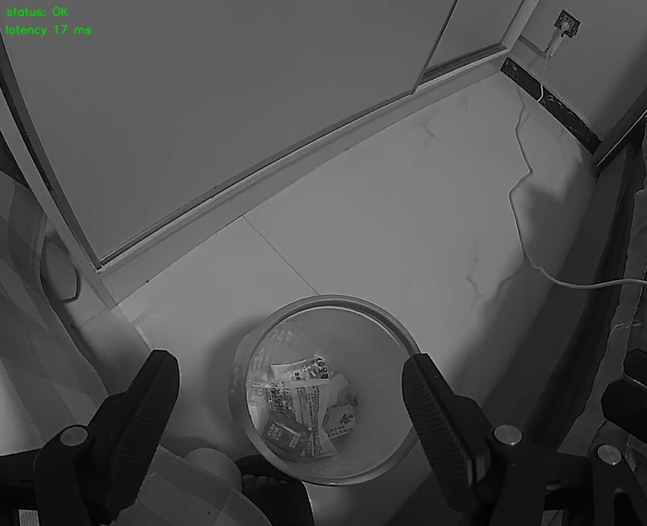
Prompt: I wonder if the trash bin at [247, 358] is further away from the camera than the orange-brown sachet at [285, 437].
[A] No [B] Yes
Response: [A]

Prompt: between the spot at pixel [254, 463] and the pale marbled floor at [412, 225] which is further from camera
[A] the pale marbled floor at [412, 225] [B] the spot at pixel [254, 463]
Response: [A]

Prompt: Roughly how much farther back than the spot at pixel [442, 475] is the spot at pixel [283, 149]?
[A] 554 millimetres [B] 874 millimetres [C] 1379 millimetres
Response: [A]

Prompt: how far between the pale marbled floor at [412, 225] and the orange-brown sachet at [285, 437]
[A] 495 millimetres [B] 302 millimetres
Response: [A]

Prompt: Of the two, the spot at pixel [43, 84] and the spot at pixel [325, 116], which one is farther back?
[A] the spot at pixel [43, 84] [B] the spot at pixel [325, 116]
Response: [B]

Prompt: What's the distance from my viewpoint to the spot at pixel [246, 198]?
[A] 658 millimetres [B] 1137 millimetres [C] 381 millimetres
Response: [A]

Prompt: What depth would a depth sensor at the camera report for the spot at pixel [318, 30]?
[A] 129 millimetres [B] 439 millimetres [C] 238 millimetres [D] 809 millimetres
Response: [B]

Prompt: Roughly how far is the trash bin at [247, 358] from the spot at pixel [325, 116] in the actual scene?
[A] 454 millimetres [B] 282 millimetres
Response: [A]

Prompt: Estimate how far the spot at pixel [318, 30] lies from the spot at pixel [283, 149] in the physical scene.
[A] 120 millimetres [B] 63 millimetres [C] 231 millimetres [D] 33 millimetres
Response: [C]

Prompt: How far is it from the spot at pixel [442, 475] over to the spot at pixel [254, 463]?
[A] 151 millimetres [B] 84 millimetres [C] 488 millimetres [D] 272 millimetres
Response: [C]

